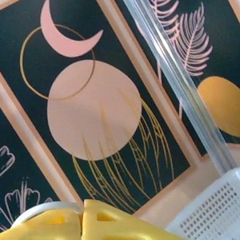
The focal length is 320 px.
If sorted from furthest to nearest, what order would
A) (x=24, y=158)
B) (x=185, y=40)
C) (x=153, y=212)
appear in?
(x=153, y=212) → (x=185, y=40) → (x=24, y=158)

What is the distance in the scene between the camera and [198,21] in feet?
2.42

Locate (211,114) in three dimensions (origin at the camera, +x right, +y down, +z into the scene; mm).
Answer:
(245, -18, 903)

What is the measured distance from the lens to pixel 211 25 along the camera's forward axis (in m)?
0.71

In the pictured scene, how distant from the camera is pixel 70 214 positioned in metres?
0.08

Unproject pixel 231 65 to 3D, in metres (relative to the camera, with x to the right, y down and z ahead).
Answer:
(0.247, -0.124, 0.743)

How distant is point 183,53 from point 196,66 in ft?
0.15

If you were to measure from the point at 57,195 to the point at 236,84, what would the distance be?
1.623 feet

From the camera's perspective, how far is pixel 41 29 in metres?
0.73

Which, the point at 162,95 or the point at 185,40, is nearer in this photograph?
the point at 185,40

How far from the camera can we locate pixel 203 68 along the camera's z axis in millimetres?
820

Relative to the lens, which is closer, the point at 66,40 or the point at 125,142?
the point at 66,40

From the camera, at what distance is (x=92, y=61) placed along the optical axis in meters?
0.80

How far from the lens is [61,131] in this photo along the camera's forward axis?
2.501ft

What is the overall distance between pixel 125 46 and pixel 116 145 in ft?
0.85

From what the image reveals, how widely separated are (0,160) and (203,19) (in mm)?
557

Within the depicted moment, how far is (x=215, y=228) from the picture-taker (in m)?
0.79

